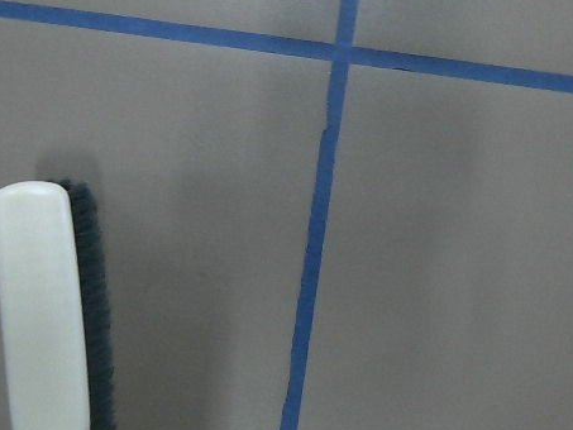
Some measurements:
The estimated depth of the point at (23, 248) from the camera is 0.30 meters.
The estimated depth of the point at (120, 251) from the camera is 0.34 meters.
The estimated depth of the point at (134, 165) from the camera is 0.34 meters.
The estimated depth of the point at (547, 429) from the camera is 0.34 meters.
